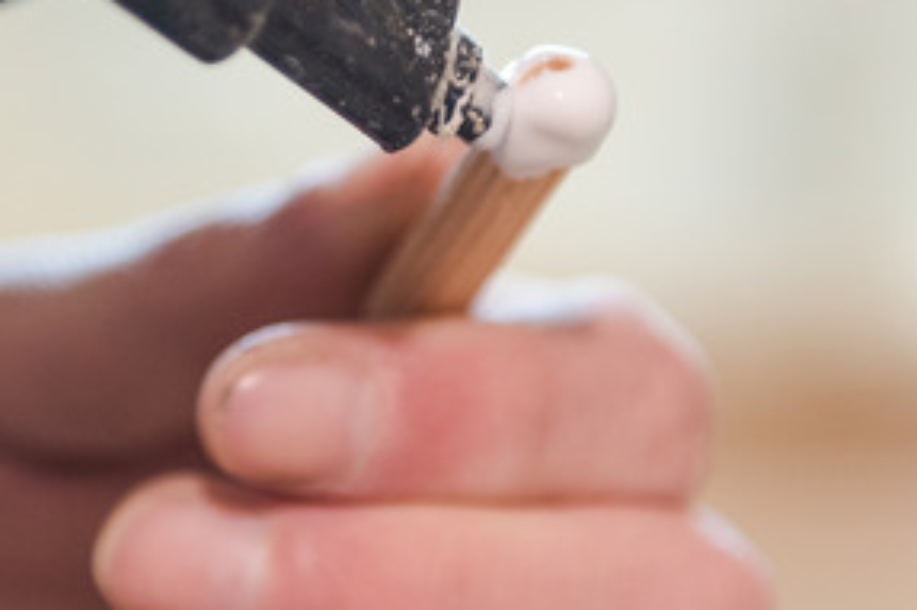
1. width check, the wooden dowel located at column 496, row 190 vs 1.7 cm: is it wider
No.
2. What's the z-distance of the wooden dowel located at column 496, row 190 from the camera (cm)? Answer in a sentence.
I'd estimate 18.8 cm.
